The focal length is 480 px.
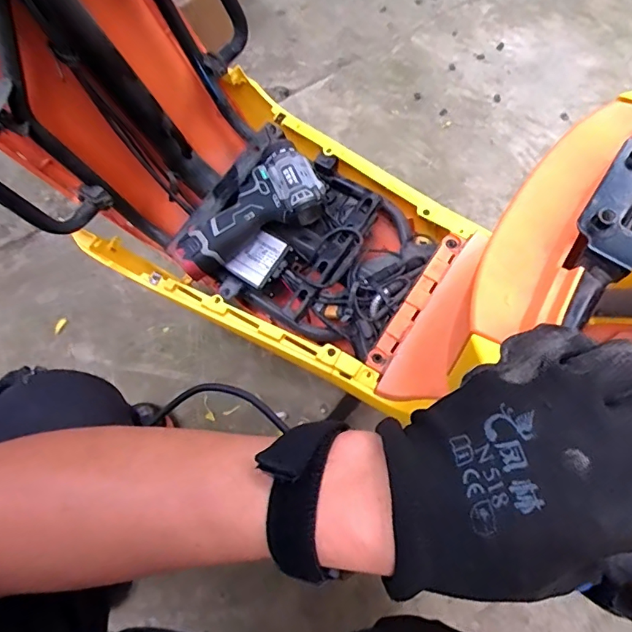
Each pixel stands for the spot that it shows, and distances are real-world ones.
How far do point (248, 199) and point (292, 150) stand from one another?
8.3 cm

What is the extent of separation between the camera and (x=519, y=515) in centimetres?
17.3

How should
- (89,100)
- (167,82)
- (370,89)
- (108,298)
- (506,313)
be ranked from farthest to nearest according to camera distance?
1. (370,89)
2. (108,298)
3. (167,82)
4. (89,100)
5. (506,313)

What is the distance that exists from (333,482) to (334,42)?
1.107 metres

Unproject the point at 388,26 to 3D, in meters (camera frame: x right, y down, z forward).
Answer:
(0.169, -0.679, 1.099)

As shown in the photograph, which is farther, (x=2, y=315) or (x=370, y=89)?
(x=370, y=89)

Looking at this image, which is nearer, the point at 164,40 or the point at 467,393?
the point at 467,393

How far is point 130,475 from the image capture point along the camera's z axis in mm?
235

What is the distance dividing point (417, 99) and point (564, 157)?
826mm

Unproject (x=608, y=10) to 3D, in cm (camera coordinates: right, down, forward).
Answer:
(69.5, -72.6, 108.6)

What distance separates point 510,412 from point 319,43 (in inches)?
43.60

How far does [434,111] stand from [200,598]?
3.182 ft

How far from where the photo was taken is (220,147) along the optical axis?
0.809 metres

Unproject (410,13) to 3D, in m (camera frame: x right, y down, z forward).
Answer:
(0.226, -0.725, 1.120)

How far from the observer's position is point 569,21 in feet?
3.537

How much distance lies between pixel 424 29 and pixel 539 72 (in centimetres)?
28.3

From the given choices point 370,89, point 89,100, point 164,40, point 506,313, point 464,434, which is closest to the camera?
point 464,434

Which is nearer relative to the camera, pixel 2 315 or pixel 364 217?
pixel 364 217

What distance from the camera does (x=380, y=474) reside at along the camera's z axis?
0.670 ft

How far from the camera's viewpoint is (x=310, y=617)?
685mm

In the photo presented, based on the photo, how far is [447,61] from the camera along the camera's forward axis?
1043 millimetres

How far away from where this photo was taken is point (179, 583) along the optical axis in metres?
0.723

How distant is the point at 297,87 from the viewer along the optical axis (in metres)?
1.036
